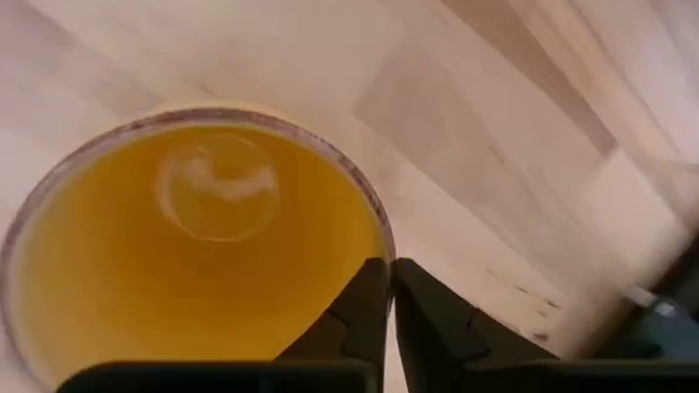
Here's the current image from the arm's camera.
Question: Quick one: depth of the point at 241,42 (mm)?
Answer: 173

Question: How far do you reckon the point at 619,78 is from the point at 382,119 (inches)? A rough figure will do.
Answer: 6

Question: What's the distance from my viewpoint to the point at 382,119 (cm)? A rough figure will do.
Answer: 20

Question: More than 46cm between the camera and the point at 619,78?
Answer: no

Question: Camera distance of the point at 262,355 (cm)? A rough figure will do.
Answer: 13

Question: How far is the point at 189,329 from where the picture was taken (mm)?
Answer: 131

